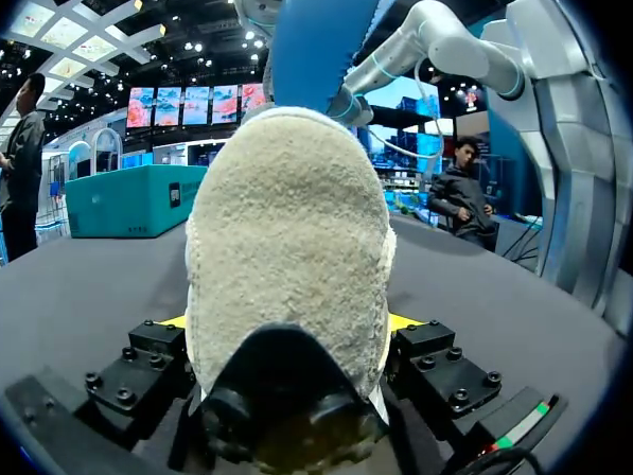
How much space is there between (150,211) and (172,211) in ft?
0.272

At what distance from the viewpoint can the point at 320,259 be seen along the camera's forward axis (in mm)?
56

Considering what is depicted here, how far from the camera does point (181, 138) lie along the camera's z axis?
12.729 feet

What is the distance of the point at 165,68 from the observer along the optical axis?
3.054 metres

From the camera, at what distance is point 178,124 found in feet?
12.355

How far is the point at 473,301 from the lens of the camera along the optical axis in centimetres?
17.6

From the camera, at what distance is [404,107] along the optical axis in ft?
7.401

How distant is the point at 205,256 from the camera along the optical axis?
0.181 ft

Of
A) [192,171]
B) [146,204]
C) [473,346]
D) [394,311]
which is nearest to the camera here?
[473,346]

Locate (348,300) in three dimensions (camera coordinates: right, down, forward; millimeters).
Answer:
(8, 16, 57)

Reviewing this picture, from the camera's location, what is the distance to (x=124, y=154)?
3.482m

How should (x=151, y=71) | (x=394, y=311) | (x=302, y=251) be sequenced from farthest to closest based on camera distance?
1. (x=151, y=71)
2. (x=394, y=311)
3. (x=302, y=251)

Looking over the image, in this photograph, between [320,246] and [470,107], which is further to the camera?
[470,107]

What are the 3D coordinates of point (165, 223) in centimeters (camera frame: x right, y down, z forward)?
(-30.7, -2.8, 38.4)

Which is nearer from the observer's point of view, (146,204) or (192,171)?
(146,204)

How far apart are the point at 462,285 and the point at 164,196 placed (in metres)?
0.516

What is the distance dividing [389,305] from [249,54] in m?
5.576

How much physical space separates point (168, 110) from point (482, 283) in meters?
5.613

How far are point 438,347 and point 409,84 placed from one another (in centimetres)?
316.1

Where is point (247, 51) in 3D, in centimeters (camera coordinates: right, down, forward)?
(-145.5, -414.2, 353.2)

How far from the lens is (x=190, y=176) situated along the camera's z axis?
0.498 m

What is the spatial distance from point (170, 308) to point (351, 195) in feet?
0.603

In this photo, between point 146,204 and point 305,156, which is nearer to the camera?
point 305,156
